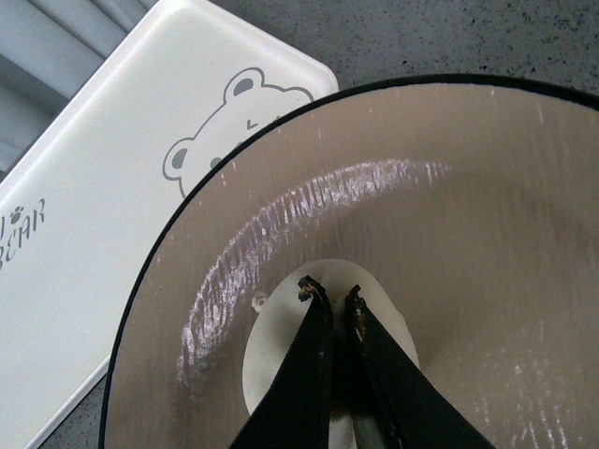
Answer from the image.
Query: How far away from the viewer does the spot at pixel (148, 87) sit? I need it in centimeters. Format: JSON
Result: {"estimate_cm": 33.8}
Query: how far is the spot at pixel (405, 265) from the spot at pixel (21, 388) in real life
I need it in centimeters. Format: JSON
Result: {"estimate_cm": 28.1}
Query: I need the actual distance from the spot at pixel (286, 73) to the spot at pixel (184, 80), not the on-screen one. I need it in centimeters. Format: JSON
Result: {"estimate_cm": 10.9}
Query: Farther one, the spot at pixel (286, 73) or the spot at pixel (143, 429)? Format: JSON
Result: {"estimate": "spot at pixel (286, 73)"}
Query: What distance is the spot at pixel (21, 388) from the camera at? I need it in centimeters. Format: JSON
Result: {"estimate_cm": 26.0}
Query: Of the spot at pixel (405, 265) and the spot at pixel (49, 288), which lies nearer to the camera? Format: JSON
Result: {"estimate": "spot at pixel (405, 265)"}
